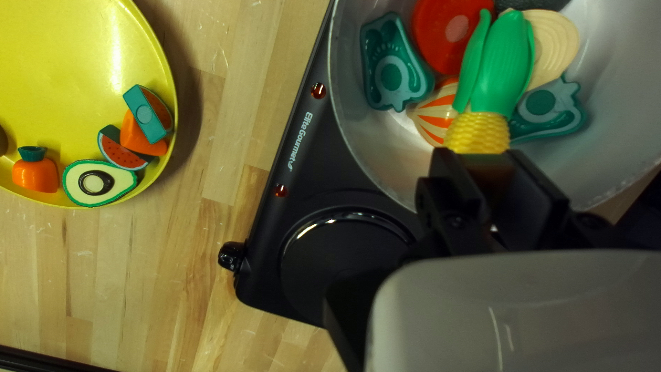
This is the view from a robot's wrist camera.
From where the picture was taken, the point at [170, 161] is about 38.0 centimetres away.
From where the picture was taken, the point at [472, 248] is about 10.0 centimetres away.
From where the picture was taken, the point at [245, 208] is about 40.4 centimetres away.
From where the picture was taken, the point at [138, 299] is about 47.1 centimetres away.
